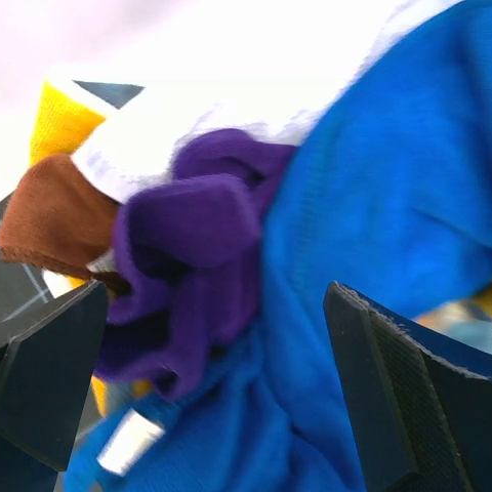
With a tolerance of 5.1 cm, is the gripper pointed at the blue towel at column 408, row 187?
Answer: no
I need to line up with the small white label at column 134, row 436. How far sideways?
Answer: left 3.3 cm
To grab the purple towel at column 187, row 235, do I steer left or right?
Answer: left
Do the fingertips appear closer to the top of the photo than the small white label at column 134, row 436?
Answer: yes
